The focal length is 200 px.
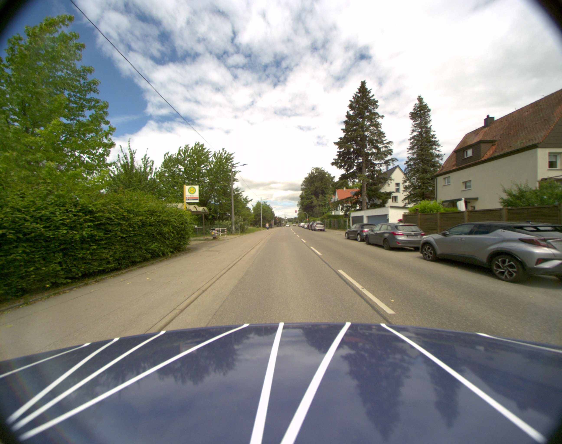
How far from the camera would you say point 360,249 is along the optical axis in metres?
11.7

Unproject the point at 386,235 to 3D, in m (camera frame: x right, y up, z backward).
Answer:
(5.65, -0.62, -10.70)

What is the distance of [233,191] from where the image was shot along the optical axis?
24889 mm

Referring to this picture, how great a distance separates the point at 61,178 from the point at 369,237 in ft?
47.4

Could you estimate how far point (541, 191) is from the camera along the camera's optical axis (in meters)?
10.3

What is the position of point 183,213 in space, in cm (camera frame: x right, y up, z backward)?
(-508, 54, -1022)

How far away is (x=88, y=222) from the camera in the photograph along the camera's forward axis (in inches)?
197

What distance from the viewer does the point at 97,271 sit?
17.5 feet

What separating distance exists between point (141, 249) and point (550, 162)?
2657 cm

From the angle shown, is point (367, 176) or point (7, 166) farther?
point (367, 176)

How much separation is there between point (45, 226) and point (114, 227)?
1504 millimetres

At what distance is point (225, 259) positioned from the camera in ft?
29.7

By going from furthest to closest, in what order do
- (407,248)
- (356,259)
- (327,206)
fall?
(327,206) > (407,248) > (356,259)

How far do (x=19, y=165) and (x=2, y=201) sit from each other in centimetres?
129

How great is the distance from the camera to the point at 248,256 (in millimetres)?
9869

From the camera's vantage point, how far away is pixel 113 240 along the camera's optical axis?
5806 millimetres

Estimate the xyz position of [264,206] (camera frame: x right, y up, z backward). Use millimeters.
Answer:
(-5342, 5348, -58502)

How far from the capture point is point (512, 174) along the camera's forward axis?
1578cm

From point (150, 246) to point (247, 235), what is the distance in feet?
55.2

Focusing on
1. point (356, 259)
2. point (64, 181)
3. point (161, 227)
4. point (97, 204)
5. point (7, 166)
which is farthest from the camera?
point (356, 259)

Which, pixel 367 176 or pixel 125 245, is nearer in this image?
pixel 125 245

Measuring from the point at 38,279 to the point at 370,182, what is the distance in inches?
1319

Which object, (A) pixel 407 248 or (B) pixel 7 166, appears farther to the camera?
(A) pixel 407 248
